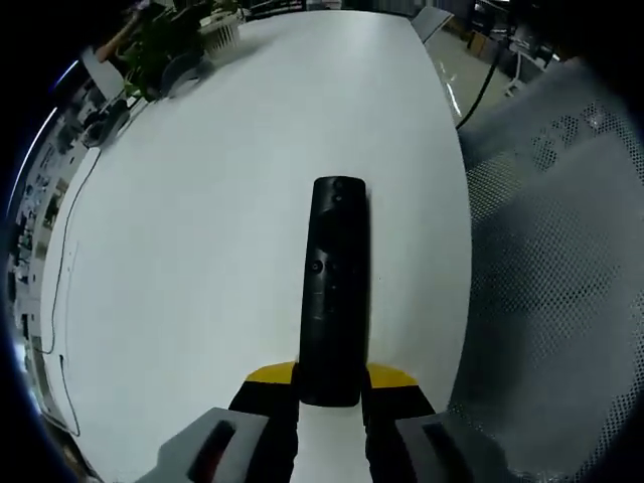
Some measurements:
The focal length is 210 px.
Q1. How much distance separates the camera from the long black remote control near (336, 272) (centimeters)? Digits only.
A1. 11.4

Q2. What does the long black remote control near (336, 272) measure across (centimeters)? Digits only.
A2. 3.5

